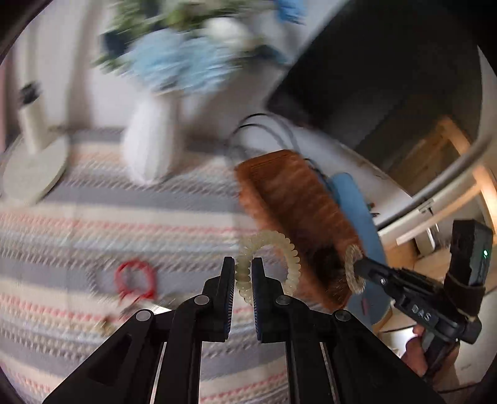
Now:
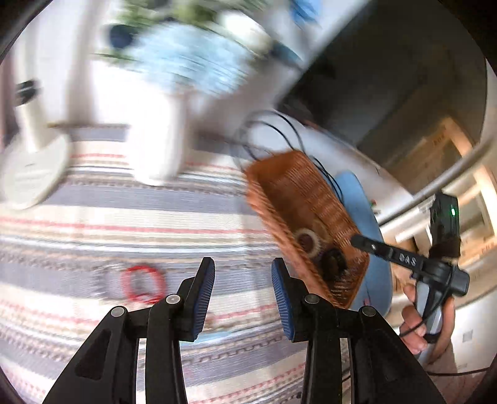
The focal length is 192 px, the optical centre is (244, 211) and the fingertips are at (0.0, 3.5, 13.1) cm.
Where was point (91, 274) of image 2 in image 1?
[85, 270]
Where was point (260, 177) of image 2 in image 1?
[252, 177]
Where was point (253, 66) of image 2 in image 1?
[242, 68]
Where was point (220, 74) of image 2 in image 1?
[209, 77]
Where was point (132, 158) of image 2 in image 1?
[126, 159]
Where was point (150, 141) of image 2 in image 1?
[142, 141]
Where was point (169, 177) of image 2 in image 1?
[160, 177]
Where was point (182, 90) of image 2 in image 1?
[173, 94]
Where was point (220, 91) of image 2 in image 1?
[210, 94]
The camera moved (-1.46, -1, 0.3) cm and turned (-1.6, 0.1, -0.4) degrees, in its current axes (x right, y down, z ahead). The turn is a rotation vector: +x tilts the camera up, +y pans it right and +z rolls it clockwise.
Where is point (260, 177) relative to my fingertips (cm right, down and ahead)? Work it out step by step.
Same point in image 1: (252, 177)
Lens distortion: small
With the camera's turn undone = (252, 177) rotated by (1.6, -0.1, 0.4) degrees = (252, 171)
Disparity in x = 252 - 260 = -8 px, too small to triangulate
Estimated depth ≈ 33.0 cm
Right of the camera ≈ 2.7 cm
Down from the camera ≈ -6.0 cm
From the fingertips = (right, down, depth) - fingertips = (2.7, -6.0, 33.0) - (0.0, 3.5, 13.1) = (2.7, -9.5, 19.9) cm
If I closed now, would that point be between the fingertips? no
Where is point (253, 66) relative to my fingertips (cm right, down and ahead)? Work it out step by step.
Same point in image 1: (242, 68)
Lens distortion: too large to triangulate
Estimated depth ≈ 14.8 cm
Right of the camera ≈ 0.8 cm
Down from the camera ≈ -14.3 cm
From the fingertips = (right, down, depth) - fingertips = (0.8, -14.3, 14.8) - (0.0, 3.5, 13.1) = (0.8, -17.8, 1.7) cm
If I closed now, would that point be between the fingertips? no
